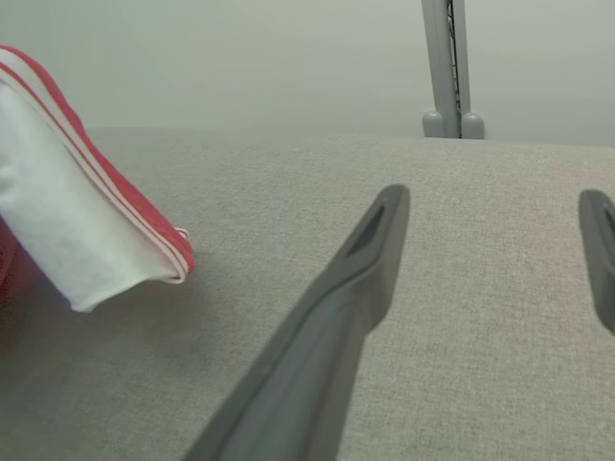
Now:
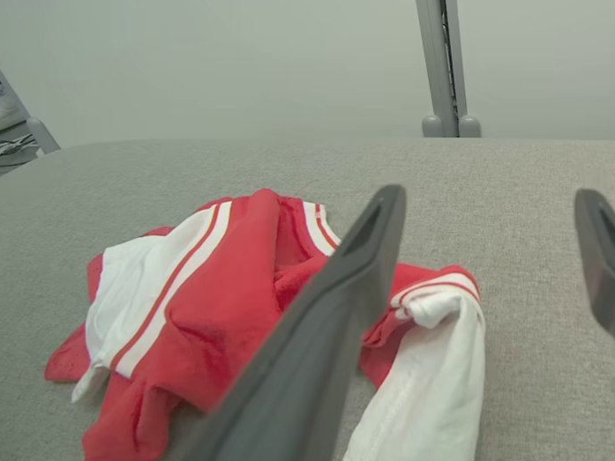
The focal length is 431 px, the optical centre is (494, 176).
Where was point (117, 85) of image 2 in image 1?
[106, 67]
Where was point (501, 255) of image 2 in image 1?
[503, 281]
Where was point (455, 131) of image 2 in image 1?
[457, 129]
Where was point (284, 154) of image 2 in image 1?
[269, 151]
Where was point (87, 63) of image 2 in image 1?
[75, 43]
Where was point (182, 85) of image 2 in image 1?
[172, 70]
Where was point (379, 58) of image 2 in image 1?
[380, 49]
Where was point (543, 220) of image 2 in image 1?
[552, 241]
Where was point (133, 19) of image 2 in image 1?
out of view
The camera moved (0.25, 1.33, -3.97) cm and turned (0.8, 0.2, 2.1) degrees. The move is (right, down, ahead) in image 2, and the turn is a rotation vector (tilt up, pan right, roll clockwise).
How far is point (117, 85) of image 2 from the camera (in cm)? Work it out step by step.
Match in image 1: (106, 67)
Lens distortion: too large to triangulate
Estimated depth ≈ 86.9 cm
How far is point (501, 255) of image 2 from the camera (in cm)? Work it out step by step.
Match in image 1: (503, 281)
Lens distortion: small
Corrected for the turn = (503, 281) rotated by (-0.8, -0.2, -2.1) degrees = (505, 287)
Parallax in y = 287 - 255 = 32 px
Pixels from centre = 287 - 176 = 111 px
Depth = (focal length × move down - pixels from centre × move ahead) / parallax = (431 × 1.33 - 111 × (-3.97)) / 32 = (573.23 - (-440.67)) / 32 = 1013.9 / 32 = 31.7 cm
